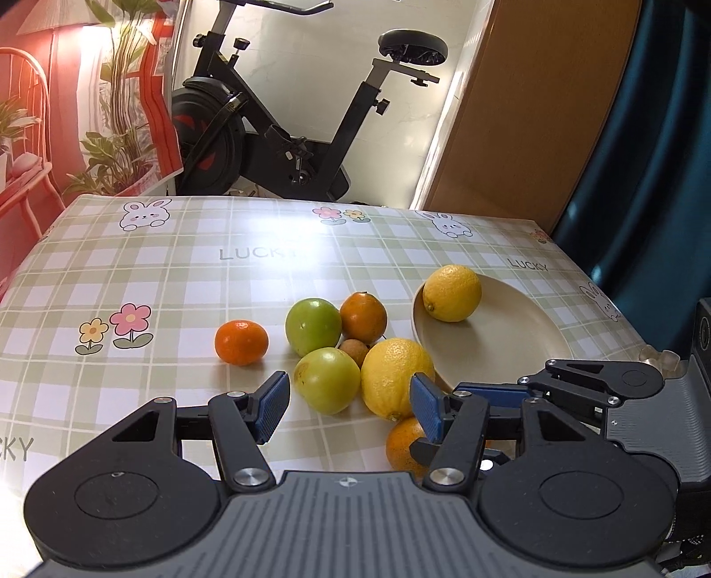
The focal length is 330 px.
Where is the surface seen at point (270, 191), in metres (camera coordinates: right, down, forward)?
(-0.289, -0.400, 1.153)

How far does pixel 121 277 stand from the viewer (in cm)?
28.3

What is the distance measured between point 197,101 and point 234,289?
1.00 meters

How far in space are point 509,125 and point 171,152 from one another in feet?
3.41

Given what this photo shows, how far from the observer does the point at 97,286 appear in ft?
0.87

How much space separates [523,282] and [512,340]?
0.15m

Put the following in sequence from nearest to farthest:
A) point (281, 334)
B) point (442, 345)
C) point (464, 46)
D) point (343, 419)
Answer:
1. point (343, 419)
2. point (281, 334)
3. point (442, 345)
4. point (464, 46)

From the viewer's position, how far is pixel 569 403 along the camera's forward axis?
0.16m

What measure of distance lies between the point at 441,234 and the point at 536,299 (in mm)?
172

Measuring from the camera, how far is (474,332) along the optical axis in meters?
0.33

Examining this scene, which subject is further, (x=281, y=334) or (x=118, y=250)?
(x=118, y=250)

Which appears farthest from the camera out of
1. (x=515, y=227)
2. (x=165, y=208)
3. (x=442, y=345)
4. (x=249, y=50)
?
(x=249, y=50)

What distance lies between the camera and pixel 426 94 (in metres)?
1.03

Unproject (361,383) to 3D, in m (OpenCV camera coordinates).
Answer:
(0.008, 0.058, 0.230)

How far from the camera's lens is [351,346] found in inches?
10.11

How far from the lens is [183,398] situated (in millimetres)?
216

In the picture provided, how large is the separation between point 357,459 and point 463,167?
2.077ft

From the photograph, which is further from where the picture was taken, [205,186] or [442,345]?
[205,186]

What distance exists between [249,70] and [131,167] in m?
0.65

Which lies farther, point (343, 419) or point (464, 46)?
point (464, 46)

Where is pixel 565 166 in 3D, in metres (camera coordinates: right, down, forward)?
(0.471, -0.291, 0.570)

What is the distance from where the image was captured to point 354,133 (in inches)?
36.76

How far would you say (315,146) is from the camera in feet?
3.32
